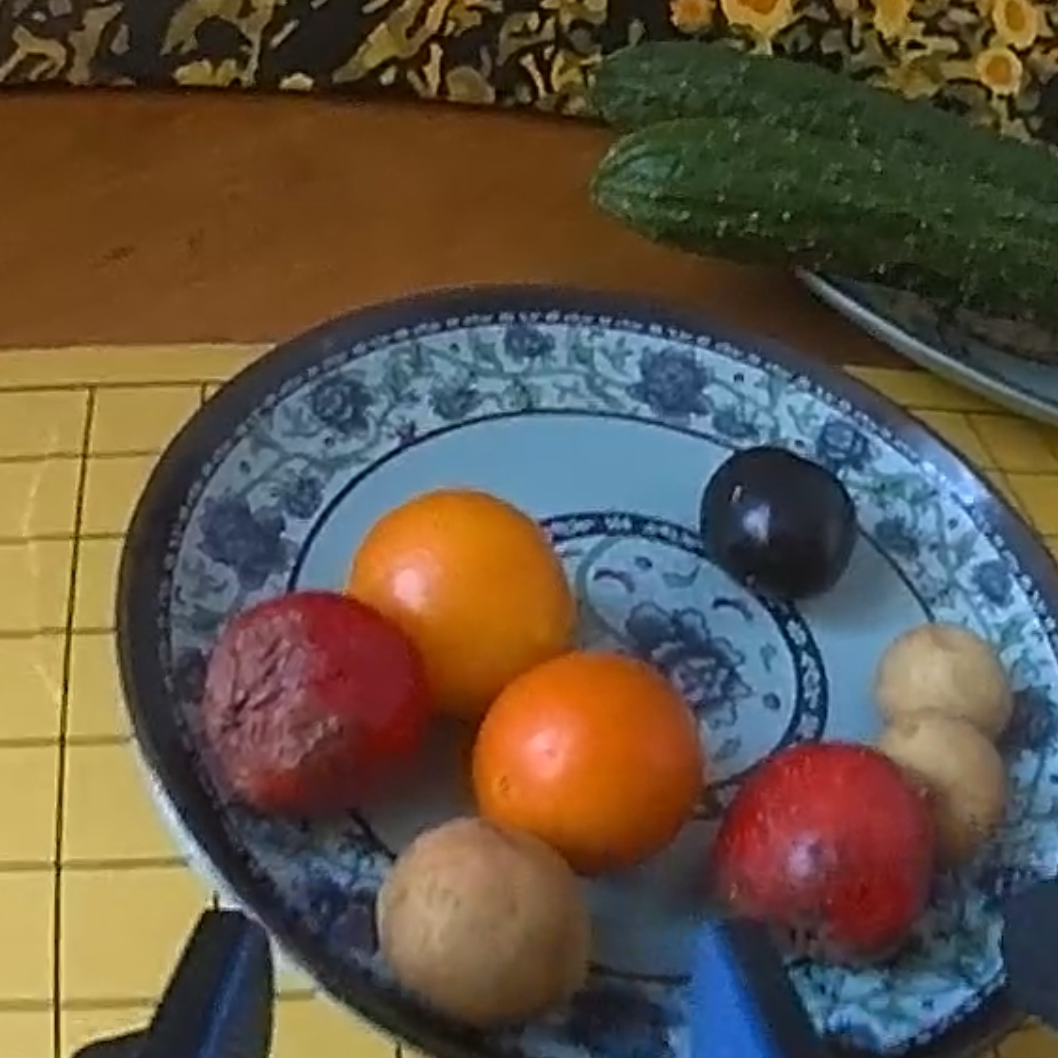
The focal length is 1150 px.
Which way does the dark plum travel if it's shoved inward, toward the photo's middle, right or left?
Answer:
left
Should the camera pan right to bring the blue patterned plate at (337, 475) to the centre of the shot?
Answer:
no
